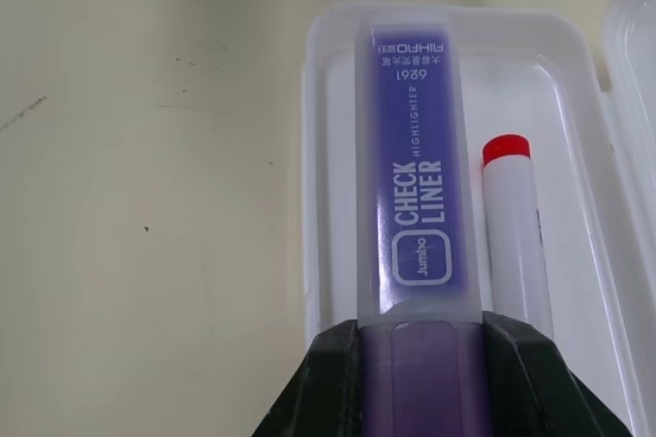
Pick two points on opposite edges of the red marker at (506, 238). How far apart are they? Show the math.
Physical span: about 1.4 cm
Edges: (488, 241), (539, 235)
Apparent span = sqrt((539 - 488)^2 + (241 - 235)^2) = 51 px
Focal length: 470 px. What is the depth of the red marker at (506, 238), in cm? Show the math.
Distance from the camera = focal length * physical span / apparent span = 470 * 1.4 / 51 = 12.9 cm
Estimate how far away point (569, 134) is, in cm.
15.5
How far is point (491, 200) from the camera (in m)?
0.14
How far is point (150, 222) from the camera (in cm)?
13.3
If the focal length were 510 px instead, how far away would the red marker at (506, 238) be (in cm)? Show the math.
Distance from the camera = focal length * physical span / apparent span = 510 * 1.4 / 51 = 14.0 cm
